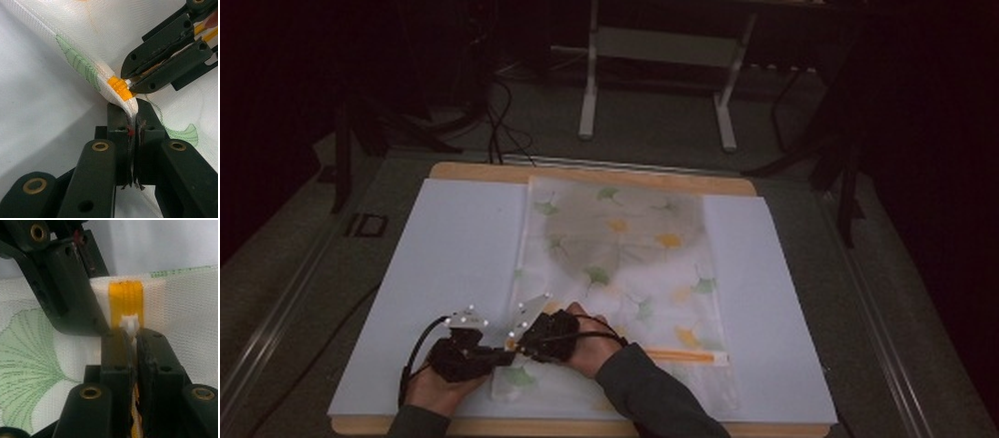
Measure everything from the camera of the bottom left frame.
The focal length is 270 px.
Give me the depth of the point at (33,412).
9.9 centimetres
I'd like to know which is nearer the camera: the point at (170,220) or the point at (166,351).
the point at (166,351)
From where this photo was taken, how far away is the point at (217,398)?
6.6 centimetres
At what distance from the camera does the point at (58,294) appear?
10.3 centimetres
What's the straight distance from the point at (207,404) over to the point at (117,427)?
2.5 centimetres
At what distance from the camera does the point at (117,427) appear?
7.4 centimetres
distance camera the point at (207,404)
6.4 centimetres
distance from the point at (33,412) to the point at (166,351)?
5.5 centimetres
